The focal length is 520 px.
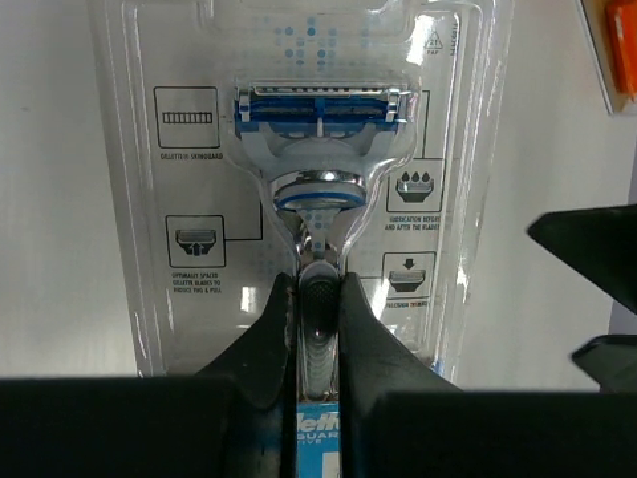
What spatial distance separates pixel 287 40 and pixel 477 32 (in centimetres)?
4.8

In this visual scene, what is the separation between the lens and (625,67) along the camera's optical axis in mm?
516

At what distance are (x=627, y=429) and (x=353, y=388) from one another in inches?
1.71

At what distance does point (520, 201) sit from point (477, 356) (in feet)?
0.500

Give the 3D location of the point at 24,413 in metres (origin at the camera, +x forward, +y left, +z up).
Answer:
(0.033, 0.019, -0.011)

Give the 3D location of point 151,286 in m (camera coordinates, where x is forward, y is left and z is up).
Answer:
(0.151, 0.048, -0.013)

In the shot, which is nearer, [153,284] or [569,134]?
[153,284]

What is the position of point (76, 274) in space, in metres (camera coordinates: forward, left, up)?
(0.259, 0.120, -0.017)

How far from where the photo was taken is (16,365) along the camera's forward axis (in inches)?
9.83

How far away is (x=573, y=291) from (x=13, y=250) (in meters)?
0.556

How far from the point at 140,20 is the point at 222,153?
3.7cm

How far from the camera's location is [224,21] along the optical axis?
0.123m

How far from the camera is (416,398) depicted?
3.4 centimetres

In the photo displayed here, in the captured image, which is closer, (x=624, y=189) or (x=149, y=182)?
(x=149, y=182)

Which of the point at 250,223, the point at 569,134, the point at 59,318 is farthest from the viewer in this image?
the point at 569,134

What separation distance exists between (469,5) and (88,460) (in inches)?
5.08

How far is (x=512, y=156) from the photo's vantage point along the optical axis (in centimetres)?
47.1

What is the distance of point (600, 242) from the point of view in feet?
0.734

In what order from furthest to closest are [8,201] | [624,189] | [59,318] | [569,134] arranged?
[624,189], [569,134], [59,318], [8,201]

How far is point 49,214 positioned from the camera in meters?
0.247

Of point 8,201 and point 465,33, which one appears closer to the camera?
point 465,33

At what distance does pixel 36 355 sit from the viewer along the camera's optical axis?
25.4 centimetres

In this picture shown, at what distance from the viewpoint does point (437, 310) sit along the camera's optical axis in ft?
0.537
